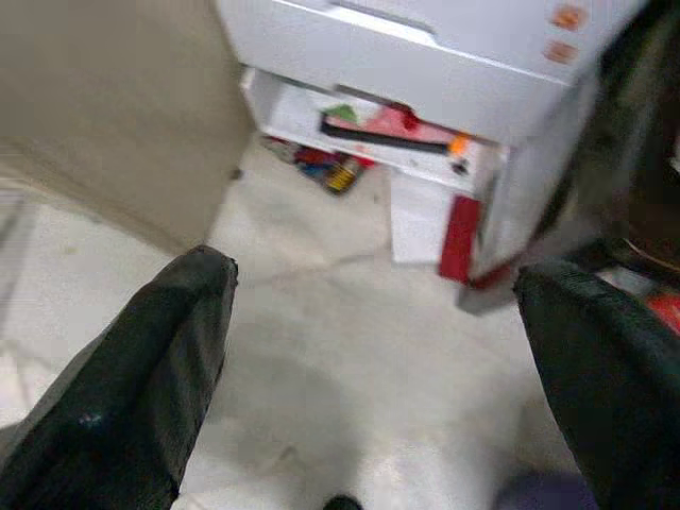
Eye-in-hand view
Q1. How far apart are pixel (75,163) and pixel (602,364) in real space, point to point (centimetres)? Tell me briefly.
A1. The distance from pixel (75,163) to pixel (602,364) is 45.6 centimetres.

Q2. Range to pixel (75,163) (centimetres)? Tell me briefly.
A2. The scene depth at pixel (75,163) is 40.6 centimetres.

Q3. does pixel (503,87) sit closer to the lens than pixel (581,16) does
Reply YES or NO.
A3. NO

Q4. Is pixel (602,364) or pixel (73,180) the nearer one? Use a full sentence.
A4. Between pixel (602,364) and pixel (73,180), the one that comes first in depth is pixel (602,364).

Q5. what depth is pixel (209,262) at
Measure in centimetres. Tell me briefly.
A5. Pixel (209,262) has a depth from the camera of 9.0 centimetres.

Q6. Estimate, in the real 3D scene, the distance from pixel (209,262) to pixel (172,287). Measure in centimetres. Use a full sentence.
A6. The segment joining pixel (209,262) and pixel (172,287) has a length of 1.6 centimetres.

